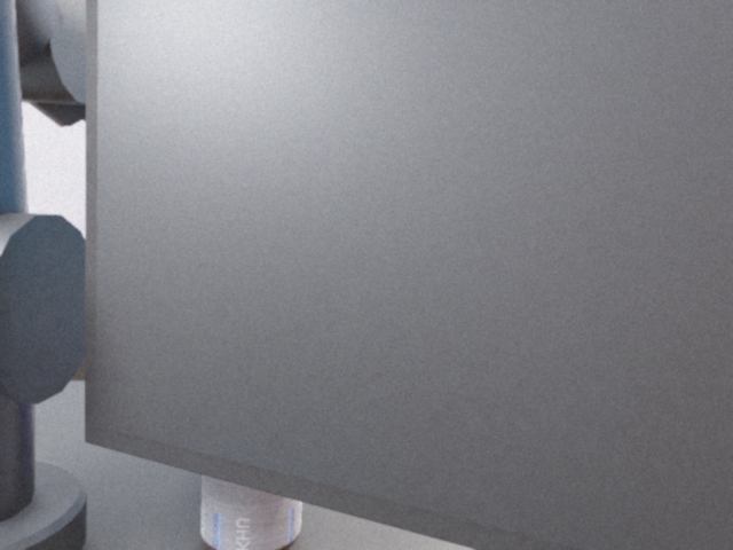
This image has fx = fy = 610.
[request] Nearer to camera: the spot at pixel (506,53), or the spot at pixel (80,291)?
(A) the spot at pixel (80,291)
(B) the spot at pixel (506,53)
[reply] B
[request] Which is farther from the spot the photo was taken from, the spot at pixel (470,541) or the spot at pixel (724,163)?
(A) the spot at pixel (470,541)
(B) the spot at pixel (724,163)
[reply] A
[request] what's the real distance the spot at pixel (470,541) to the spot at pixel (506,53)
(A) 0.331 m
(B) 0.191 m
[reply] B
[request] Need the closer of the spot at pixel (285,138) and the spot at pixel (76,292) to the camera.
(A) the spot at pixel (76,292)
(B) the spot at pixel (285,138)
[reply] B
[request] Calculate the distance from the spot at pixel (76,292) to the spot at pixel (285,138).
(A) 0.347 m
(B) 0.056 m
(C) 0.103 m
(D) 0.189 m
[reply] D
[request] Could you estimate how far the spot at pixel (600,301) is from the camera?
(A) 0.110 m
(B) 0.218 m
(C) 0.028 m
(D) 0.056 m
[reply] B
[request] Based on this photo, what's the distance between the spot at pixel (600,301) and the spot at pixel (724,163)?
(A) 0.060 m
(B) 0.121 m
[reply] A
